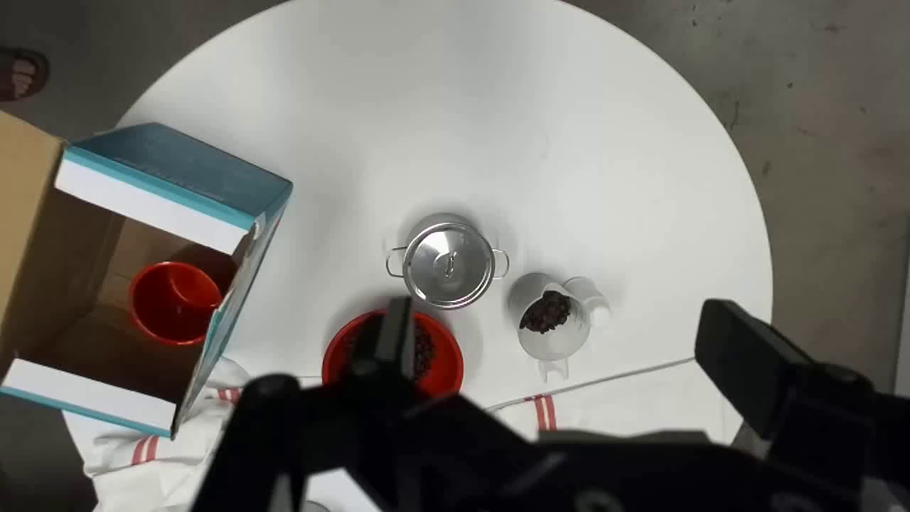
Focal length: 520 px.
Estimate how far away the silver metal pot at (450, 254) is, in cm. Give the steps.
Physical span: about 9.7 cm
Edges: (418, 297), (476, 229)
Span in pixels = sqrt((476 - 418)^2 + (297 - 229)^2) = 89 px
Depth = focal length * physical span / span in pixels = 520 * 9.7 / 89 = 56.7 cm
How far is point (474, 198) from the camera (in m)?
0.603
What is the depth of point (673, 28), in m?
1.323
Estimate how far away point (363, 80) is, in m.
0.549
